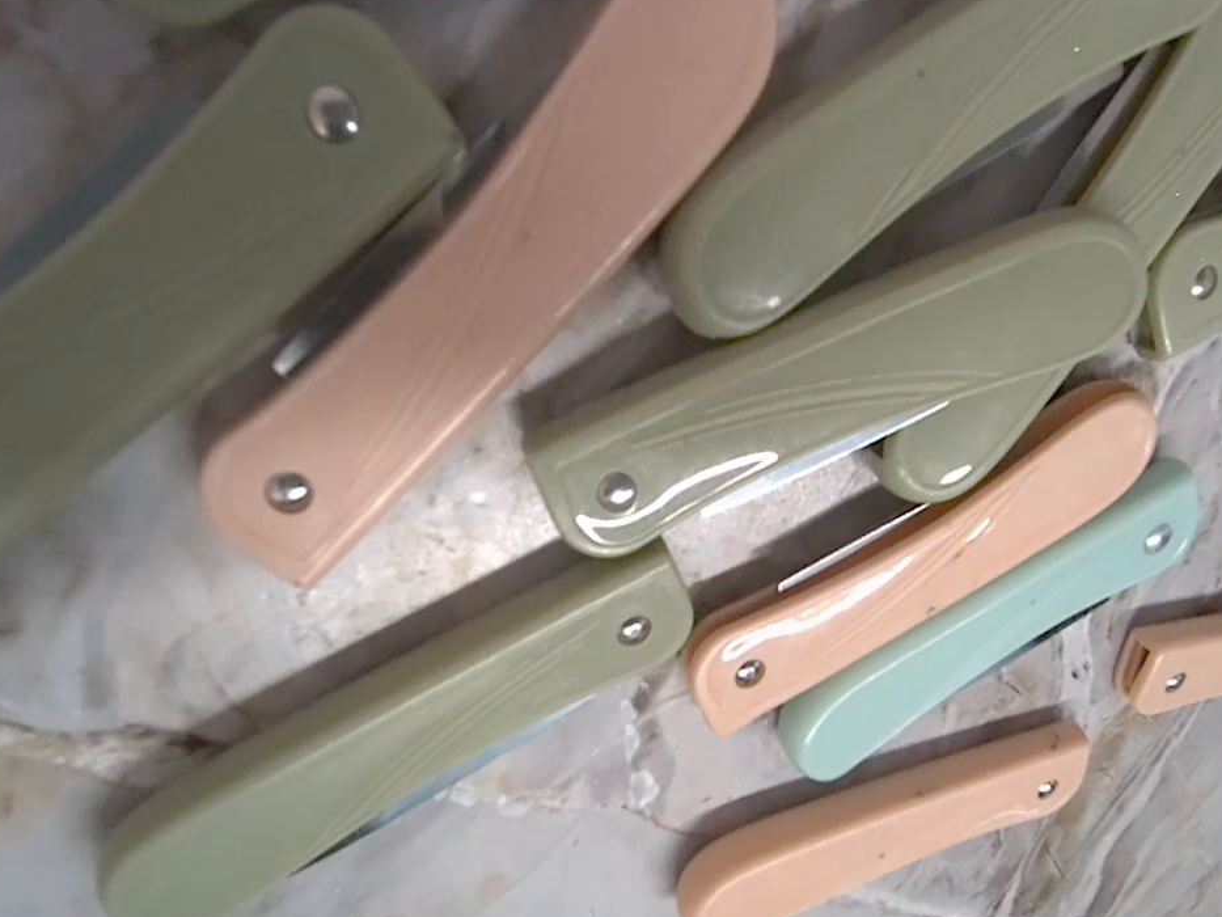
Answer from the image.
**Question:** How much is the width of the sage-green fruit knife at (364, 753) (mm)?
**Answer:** About 21 millimeters

